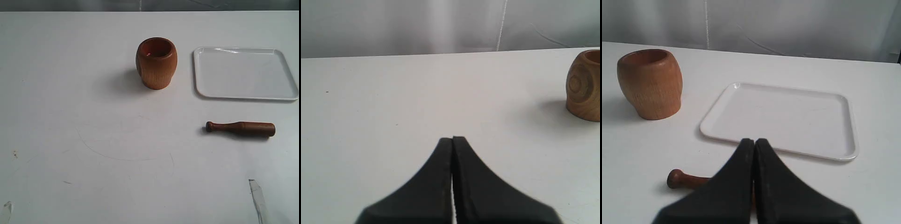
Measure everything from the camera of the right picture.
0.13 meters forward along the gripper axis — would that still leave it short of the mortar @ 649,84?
Yes
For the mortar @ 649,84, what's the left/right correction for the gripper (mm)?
About 167 millimeters to the left.
